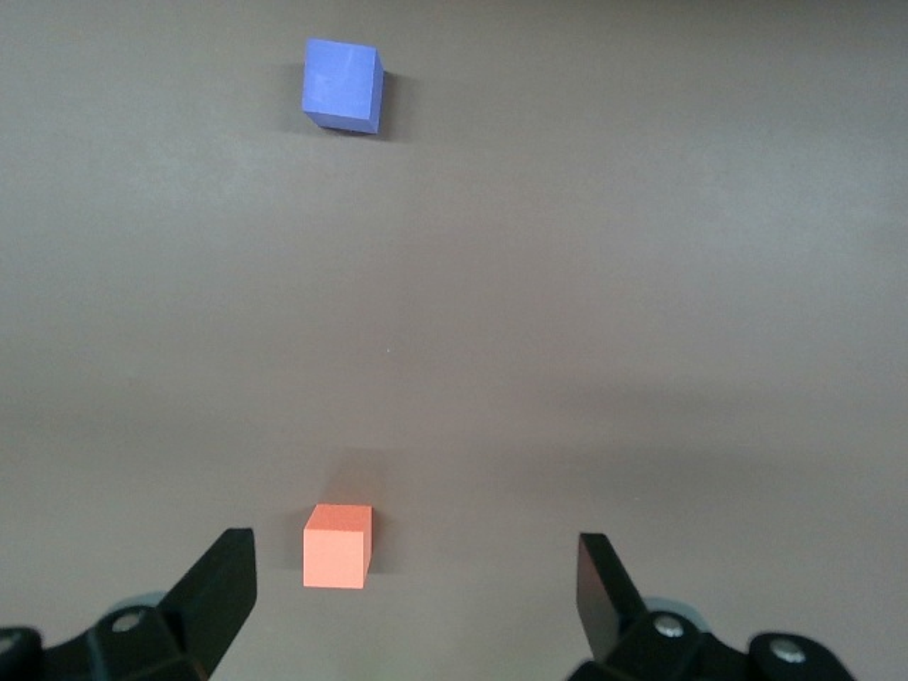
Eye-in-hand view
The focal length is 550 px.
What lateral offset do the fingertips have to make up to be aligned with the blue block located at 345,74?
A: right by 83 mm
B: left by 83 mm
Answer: B: left by 83 mm
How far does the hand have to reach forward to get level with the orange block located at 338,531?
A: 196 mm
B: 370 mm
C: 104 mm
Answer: B: 370 mm
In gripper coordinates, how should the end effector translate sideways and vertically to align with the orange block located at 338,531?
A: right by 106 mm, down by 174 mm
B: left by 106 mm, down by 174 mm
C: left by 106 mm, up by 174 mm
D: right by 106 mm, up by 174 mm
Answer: B: left by 106 mm, down by 174 mm
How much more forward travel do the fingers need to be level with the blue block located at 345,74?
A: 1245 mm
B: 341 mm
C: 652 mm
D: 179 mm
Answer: B: 341 mm
